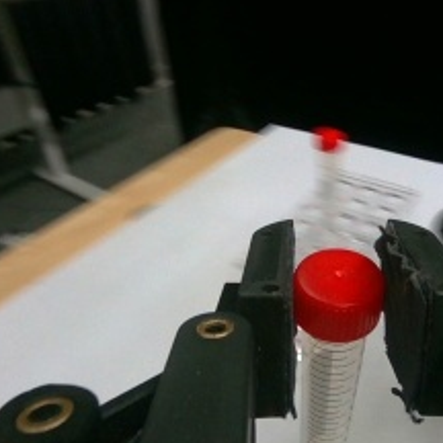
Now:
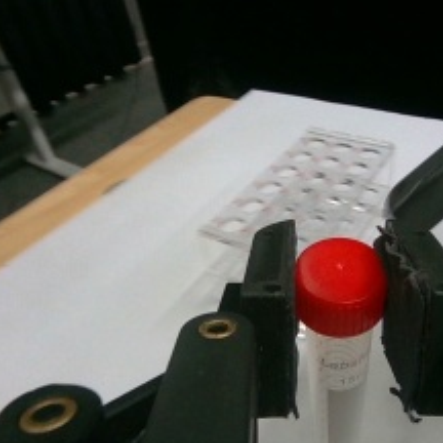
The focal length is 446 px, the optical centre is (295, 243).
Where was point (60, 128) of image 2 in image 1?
[73, 144]
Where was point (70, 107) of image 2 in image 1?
[84, 125]
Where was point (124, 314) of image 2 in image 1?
[154, 338]
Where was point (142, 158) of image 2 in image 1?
[167, 185]
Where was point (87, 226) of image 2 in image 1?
[116, 249]
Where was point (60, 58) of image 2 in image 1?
[77, 77]
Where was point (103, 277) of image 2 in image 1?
[133, 301]
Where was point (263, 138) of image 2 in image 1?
[286, 174]
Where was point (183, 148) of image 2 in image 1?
[209, 179]
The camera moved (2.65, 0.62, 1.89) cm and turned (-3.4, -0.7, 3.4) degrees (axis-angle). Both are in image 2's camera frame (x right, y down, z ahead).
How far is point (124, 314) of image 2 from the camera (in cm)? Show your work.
Match in image 1: (154, 338)
Lens distortion: small
Without the rotation = (154, 338) rotated by (3.4, 0.7, -3.4) degrees = (167, 318)
Parallax in x = 167 − 124 = 43 px
Pixels from centre = 167 − 295 = -128 px
Depth = (focal length × move right − pixels from centre × move ahead) / parallax = (446 × 2.65 − (-128) × 1.89) / 43 = (1181.9 − (-241.92)) / 43 = 1423.82 / 43 = 33.1 cm
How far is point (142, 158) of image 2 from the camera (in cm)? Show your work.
Match in image 1: (167, 185)
Lens distortion: small
Without the rotation = (167, 185) rotated by (3.4, 0.7, -3.4) degrees = (168, 166)
Parallax in x = 168 − 142 = 26 px
Pixels from centre = 168 − 295 = -127 px
Depth = (focal length × move right − pixels from centre × move ahead) / parallax = (446 × 2.65 − (-127) × 1.89) / 26 = (1181.9 − (-240.03)) / 26 = 1421.93 / 26 = 54.7 cm
